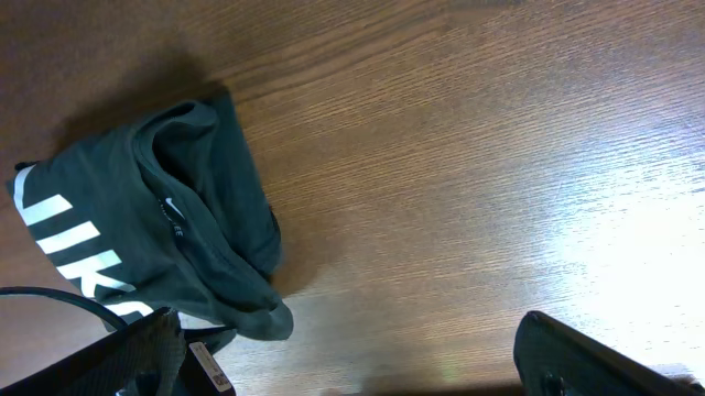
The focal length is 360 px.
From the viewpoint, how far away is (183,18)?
273 millimetres

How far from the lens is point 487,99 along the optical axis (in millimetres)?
246

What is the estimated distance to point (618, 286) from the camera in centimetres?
26.9

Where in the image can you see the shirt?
[155, 232]

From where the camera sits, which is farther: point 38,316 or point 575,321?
point 38,316

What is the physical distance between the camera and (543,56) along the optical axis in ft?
0.75

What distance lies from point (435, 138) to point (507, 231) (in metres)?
0.09

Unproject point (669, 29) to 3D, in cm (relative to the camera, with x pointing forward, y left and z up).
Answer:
(21.1, -19.0, 10.0)

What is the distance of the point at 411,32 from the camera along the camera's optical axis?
0.24m

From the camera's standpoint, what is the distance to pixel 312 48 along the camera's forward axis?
0.26m

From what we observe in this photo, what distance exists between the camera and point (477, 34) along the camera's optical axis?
0.23 meters

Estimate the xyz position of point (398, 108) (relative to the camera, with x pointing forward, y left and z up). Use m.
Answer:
(0.260, -0.036, 0.064)

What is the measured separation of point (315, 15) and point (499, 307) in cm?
27.0

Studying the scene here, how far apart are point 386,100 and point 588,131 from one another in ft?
0.46

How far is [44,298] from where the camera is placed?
1.394 feet

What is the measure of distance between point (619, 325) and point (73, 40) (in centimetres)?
50.6

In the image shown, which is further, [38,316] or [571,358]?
[38,316]
